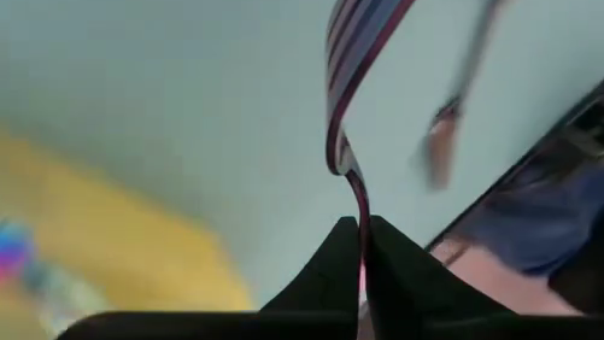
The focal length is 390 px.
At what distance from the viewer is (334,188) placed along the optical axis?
28.7cm

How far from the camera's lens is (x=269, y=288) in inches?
12.60

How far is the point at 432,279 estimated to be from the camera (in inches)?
2.68

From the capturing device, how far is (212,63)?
20.4 cm

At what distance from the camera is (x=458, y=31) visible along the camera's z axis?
0.252 meters

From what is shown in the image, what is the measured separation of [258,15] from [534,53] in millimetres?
225

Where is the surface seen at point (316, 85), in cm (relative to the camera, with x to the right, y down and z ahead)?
(0.9, -5.1, 23.4)

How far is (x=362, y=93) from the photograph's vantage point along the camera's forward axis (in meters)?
0.249

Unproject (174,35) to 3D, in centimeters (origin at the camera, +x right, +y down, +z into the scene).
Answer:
(-6.1, -6.5, 19.0)

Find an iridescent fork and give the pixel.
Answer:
(369, 41)

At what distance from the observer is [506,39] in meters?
0.273

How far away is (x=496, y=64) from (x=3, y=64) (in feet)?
0.971

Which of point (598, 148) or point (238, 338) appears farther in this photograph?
point (598, 148)

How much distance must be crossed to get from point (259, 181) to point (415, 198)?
145 millimetres

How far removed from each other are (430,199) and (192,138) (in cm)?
21.5

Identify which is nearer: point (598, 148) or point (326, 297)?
point (326, 297)

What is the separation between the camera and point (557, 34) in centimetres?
29.1

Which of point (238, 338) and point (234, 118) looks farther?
point (234, 118)
